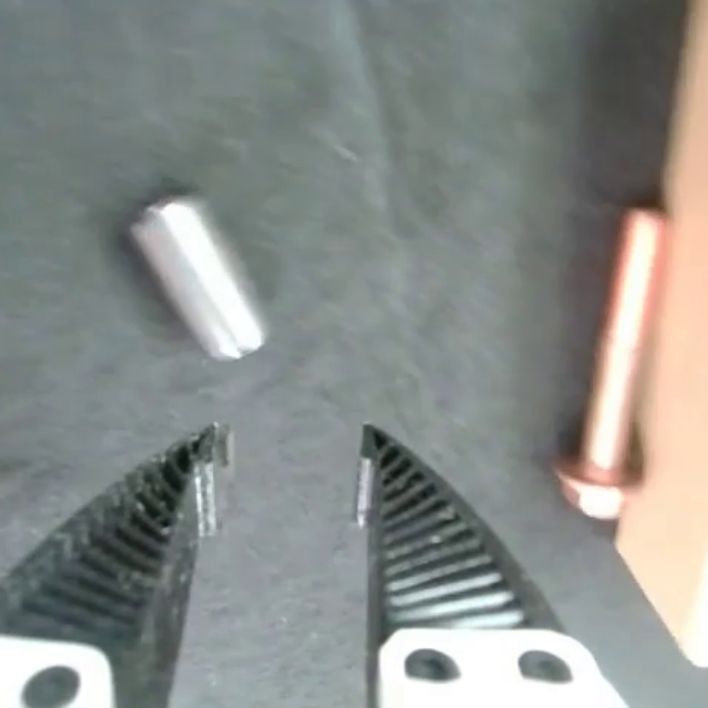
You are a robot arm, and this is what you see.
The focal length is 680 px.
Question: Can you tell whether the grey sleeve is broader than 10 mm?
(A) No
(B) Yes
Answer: (B)

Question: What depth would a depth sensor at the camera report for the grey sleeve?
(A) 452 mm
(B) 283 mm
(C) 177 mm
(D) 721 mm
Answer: (C)

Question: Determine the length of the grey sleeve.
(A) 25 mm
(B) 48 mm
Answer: (B)

